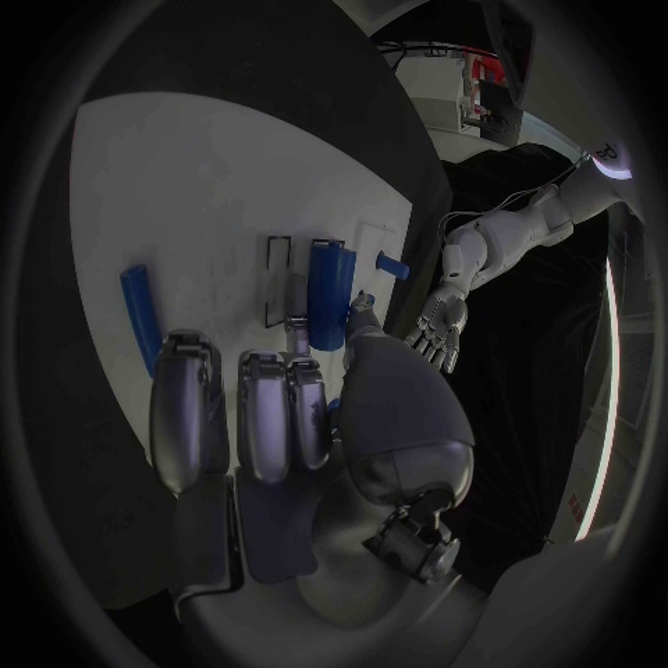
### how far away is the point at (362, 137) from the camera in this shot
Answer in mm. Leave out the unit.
152

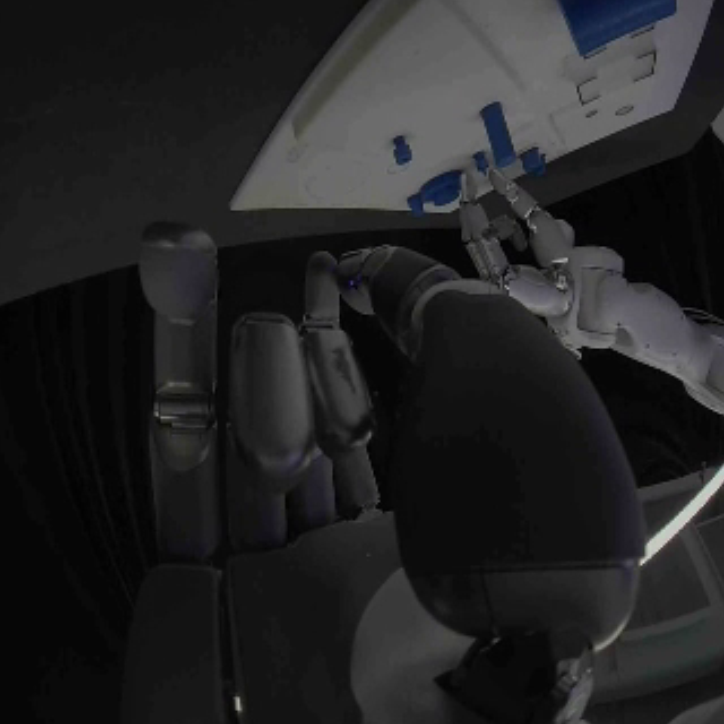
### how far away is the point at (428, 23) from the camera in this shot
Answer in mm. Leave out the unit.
98

